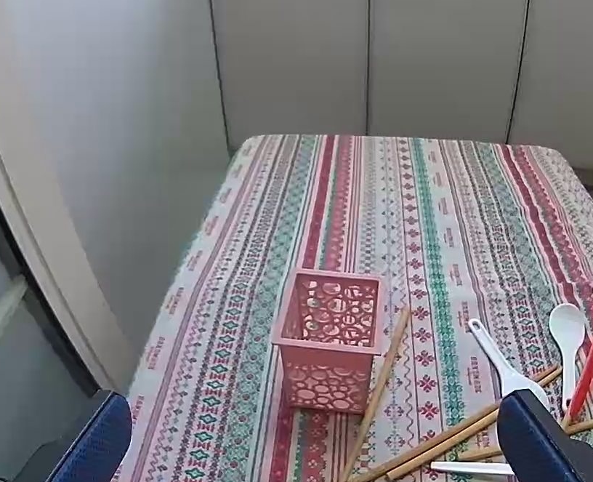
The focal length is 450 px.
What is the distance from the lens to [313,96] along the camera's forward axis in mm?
1172

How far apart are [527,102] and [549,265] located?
2.545ft

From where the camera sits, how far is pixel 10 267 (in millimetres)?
330

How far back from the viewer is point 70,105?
560 millimetres

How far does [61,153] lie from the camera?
0.552 metres

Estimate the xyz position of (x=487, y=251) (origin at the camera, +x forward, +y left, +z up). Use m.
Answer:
(0.528, -0.241, -0.012)

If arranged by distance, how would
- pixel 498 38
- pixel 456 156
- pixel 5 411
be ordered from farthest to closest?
pixel 498 38, pixel 456 156, pixel 5 411

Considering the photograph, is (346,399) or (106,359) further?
(106,359)

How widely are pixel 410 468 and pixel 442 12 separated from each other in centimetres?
103.6

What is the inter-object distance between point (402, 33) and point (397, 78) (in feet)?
0.421

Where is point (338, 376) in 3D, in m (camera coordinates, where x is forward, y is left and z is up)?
(0.328, -0.031, -0.103)

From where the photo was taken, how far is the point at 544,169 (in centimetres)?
68.3

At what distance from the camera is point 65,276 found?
38.9 centimetres

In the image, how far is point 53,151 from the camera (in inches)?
20.94

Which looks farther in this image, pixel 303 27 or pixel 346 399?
pixel 303 27

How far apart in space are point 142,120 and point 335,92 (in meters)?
0.567

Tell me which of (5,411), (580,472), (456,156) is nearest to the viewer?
(580,472)

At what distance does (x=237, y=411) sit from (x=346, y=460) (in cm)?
10.6

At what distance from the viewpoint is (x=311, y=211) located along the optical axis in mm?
614

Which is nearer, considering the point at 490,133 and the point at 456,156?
the point at 456,156

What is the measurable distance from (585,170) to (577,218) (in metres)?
0.784

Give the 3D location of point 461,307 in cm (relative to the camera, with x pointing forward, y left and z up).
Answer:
(45.4, -17.7, -7.1)

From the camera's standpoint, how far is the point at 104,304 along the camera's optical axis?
46.5cm
